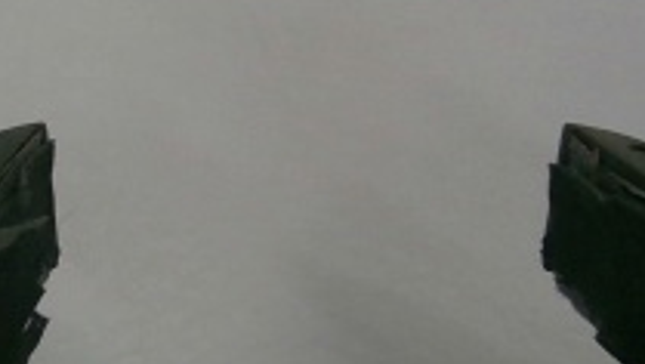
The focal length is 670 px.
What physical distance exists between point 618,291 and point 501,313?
72mm

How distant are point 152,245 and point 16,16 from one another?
0.083 m

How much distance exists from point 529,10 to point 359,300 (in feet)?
0.307

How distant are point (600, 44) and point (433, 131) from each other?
0.172 feet

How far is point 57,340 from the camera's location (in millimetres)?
150

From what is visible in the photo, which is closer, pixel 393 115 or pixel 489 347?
pixel 489 347

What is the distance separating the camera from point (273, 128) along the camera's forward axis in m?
0.172

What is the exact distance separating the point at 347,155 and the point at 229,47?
4.5 cm

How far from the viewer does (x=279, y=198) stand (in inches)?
6.48

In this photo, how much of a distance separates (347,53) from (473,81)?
0.110ft

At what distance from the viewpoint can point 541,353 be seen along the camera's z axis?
0.154 metres

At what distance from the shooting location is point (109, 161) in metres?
0.167

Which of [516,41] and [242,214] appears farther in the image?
[516,41]

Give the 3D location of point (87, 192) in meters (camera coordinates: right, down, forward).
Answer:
(-0.059, 0.003, 0.163)

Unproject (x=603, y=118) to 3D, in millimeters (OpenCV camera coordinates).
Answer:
(70, -16, 176)

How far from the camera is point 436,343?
154 mm

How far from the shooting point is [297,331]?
0.153 m

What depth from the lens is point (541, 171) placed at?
17.0cm

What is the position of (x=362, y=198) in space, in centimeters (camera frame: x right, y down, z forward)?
(0.9, 0.4, 16.5)

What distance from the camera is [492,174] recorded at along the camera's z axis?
0.169m

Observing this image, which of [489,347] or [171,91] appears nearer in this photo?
[489,347]
